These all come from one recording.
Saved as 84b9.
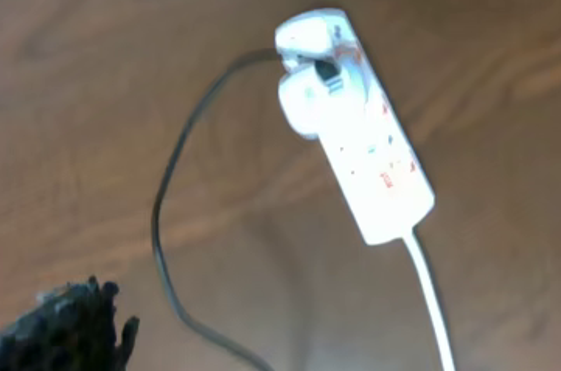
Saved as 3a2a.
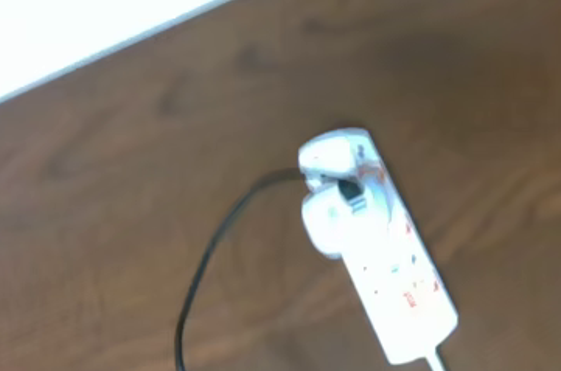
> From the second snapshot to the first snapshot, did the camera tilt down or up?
down
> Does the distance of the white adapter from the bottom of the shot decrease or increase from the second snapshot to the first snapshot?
increase
